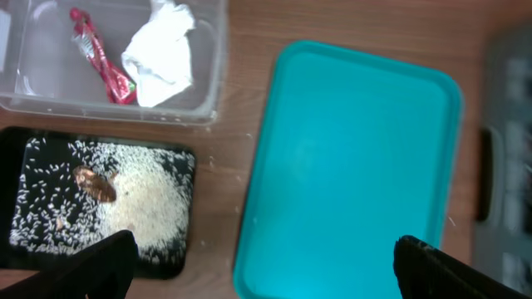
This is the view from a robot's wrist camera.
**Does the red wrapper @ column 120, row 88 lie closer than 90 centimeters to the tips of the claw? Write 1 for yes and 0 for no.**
1

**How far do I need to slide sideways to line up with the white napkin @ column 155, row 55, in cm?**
15.6 centimeters to the left.

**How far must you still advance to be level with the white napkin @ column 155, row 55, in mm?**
325 millimeters.

